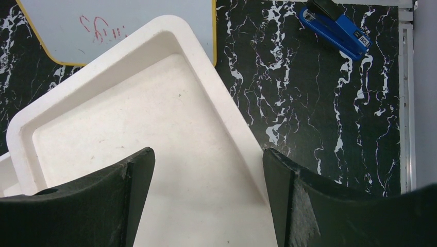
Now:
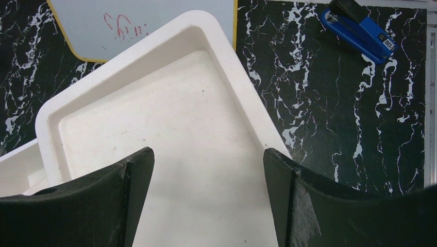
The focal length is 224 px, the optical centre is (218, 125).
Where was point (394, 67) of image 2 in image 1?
[370, 62]
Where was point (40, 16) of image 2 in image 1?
[12, 19]
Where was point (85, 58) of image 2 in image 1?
[62, 62]
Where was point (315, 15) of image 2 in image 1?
[294, 13]
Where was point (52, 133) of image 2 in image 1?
[26, 144]
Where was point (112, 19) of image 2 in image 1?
[88, 22]
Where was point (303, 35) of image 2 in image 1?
[282, 34]
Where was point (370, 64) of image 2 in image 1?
[347, 60]
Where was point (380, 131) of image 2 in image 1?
[358, 125]
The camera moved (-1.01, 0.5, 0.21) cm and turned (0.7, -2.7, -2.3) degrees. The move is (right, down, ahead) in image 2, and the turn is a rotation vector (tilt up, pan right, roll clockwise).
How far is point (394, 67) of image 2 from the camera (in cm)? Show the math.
Same point in image 1: (370, 62)
Lens distortion: small
Without the rotation = (370, 62) rotated by (-0.7, 2.7, 2.3) degrees = (388, 69)
Parallax in x = 388 - 394 = -6 px, too small to triangulate
Depth by eye ≈ 42.5 cm
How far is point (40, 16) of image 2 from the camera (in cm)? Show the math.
Same point in image 1: (12, 19)
Lens distortion: small
Without the rotation = (12, 19) rotated by (-0.7, 2.7, 2.3) degrees = (36, 19)
Parallax in x = 36 - 40 = -4 px, too small to triangulate
Depth by eye ≈ 53.7 cm
